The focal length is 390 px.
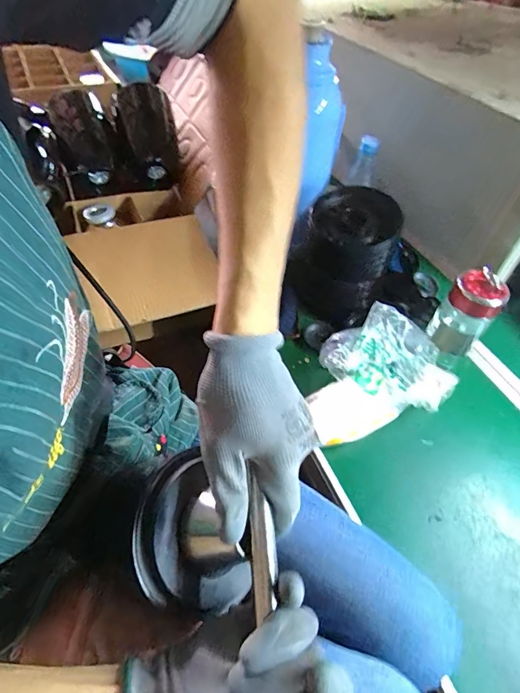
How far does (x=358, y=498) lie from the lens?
20.84 inches

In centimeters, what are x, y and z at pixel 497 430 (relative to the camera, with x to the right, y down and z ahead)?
(36.2, 12.9, 59.4)

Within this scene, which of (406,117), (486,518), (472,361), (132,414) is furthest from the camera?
(406,117)

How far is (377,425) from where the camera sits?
53.6 centimetres

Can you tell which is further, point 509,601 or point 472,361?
point 472,361

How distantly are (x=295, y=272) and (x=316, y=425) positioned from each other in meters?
0.277

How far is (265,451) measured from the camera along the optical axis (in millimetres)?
258

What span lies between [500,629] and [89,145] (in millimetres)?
997

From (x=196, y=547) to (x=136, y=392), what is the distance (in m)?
0.213

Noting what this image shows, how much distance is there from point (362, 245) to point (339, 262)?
44 millimetres

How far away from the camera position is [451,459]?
553 mm

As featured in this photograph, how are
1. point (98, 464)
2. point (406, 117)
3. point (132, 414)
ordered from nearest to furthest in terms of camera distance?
1. point (98, 464)
2. point (132, 414)
3. point (406, 117)

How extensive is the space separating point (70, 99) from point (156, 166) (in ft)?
0.692

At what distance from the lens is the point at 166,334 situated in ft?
2.742

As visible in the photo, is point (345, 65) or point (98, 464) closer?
point (98, 464)

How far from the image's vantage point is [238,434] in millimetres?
259

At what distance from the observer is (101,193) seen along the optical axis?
0.812 metres

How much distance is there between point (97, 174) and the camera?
2.603 ft

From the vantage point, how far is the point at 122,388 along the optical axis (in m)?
0.461

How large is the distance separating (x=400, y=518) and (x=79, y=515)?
382mm

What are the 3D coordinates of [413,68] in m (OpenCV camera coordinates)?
(0.282, -0.513, 0.718)

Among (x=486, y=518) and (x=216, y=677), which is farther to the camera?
(x=486, y=518)

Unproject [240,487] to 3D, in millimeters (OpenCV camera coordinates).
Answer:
(-13, 92, 254)
